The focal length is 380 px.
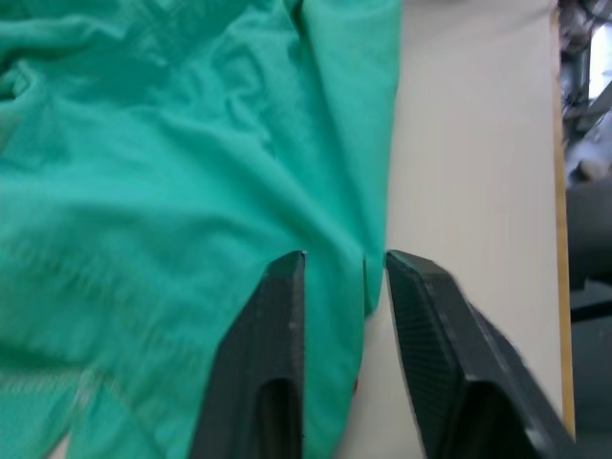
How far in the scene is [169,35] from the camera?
184 millimetres

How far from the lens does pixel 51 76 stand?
0.547 feet

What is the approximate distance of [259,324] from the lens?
68 mm

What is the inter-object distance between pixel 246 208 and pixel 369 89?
0.282 ft

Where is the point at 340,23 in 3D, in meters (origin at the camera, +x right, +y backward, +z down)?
(0.017, -0.184, -0.101)

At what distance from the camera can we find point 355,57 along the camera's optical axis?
0.18m

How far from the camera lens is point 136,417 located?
105 mm

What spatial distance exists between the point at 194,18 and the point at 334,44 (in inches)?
2.80

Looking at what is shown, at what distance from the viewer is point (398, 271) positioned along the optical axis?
0.294 feet

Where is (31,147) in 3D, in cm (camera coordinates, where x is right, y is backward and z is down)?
(-11.1, -15.1, -3.3)

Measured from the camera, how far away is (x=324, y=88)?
16.3 centimetres

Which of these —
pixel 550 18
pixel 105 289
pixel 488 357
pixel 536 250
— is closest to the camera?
pixel 488 357

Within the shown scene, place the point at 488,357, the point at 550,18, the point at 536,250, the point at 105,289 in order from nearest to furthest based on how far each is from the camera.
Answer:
the point at 488,357, the point at 105,289, the point at 536,250, the point at 550,18

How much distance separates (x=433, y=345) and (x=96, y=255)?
94 mm

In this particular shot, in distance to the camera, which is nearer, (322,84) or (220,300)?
(220,300)

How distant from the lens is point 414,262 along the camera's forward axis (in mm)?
89

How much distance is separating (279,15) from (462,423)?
0.19 m

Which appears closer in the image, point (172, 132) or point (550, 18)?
point (172, 132)

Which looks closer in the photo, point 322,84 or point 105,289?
point 105,289

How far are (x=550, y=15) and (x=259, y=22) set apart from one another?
23.2cm

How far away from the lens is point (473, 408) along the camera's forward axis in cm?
6.1

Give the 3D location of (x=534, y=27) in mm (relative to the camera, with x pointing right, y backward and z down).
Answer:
(164, -267, -144)

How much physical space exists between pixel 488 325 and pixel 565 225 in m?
0.13
